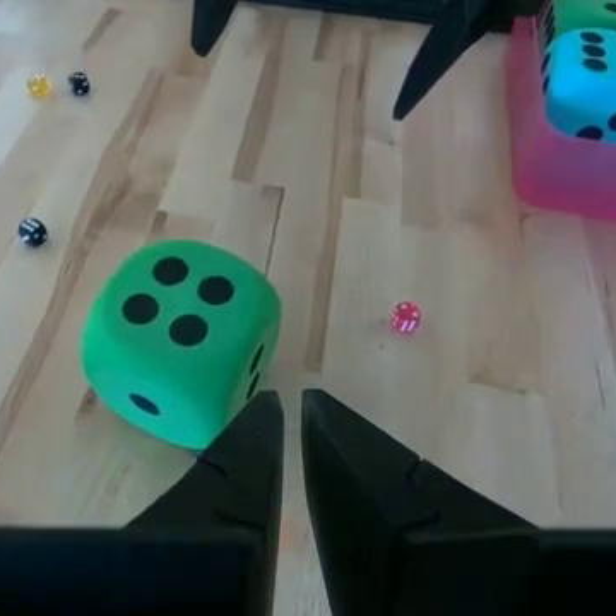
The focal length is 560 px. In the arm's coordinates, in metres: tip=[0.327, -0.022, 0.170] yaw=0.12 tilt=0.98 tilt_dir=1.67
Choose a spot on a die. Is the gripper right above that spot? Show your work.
Die: pixel (178, 339)
Spot straight below the gripper: (251, 587)
Offset right in the image ≈ -0.036 m
Offset up in the image ≈ 0.086 m
Image right, in the arm's axes = (cos(yaw), sin(yaw)) = (cos(0.12), sin(0.12)) = (0.993, 0.120)
Image up, in the arm's axes = (-sin(yaw), cos(yaw)) = (-0.120, 0.993)
Move = offset right × image right + offset up × image up = -0.036 × (0.993, 0.120) + 0.086 × (-0.120, 0.993) = (-0.046, 0.081) m
Goal = tip + move = (0.327, -0.022) + (-0.046, 0.081) = (0.281, 0.059) m
Length of the move = √((-0.046)² + 0.081²) = 0.093 m
Lined up (within 0.02 m)? 0.093 ≥ 0.02, so no
